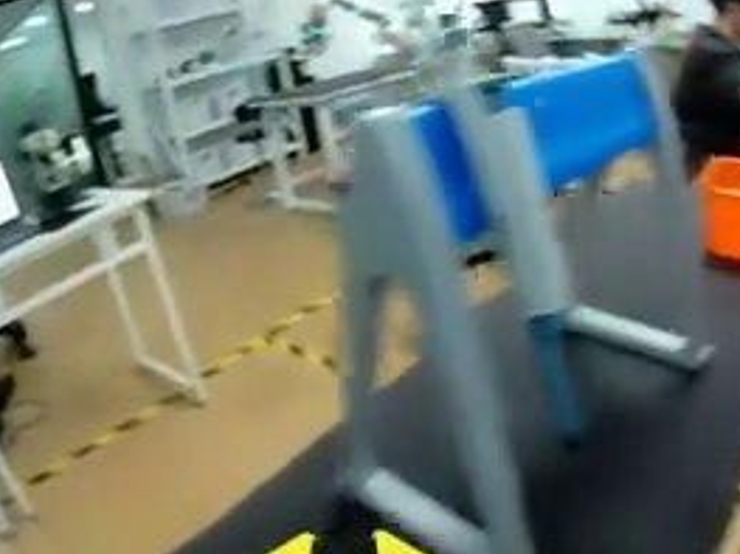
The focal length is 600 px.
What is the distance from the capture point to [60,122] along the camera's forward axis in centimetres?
518.7

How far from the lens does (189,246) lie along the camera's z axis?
358.1 centimetres

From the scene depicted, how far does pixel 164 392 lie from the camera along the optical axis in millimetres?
2080

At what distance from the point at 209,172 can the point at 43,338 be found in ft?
7.357

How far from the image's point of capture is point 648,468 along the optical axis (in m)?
0.387

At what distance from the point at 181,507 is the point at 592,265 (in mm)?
1308

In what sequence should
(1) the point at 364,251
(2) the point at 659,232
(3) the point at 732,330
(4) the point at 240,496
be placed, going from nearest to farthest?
(1) the point at 364,251
(3) the point at 732,330
(2) the point at 659,232
(4) the point at 240,496

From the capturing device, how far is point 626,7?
4779mm

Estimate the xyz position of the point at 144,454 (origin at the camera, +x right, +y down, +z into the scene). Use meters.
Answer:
(-0.713, 0.559, 1.747)

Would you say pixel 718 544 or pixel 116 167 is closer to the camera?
pixel 718 544

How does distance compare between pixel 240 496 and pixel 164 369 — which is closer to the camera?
pixel 240 496

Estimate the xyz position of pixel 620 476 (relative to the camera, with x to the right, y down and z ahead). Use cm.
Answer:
(18.2, 14.0, 38.6)

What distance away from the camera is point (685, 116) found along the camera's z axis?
1766mm

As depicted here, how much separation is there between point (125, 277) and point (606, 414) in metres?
3.271

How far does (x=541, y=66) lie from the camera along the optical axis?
7.819 feet

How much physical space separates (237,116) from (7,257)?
2.464 metres

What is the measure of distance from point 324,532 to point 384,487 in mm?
53

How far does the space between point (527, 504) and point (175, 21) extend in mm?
4691

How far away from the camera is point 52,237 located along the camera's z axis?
4.837ft

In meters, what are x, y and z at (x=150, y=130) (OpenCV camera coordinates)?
(-1.795, -1.233, 4.618)

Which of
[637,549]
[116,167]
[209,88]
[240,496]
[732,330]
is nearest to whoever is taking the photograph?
[637,549]

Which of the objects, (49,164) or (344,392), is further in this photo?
(49,164)

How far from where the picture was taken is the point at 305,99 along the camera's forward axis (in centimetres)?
320.2
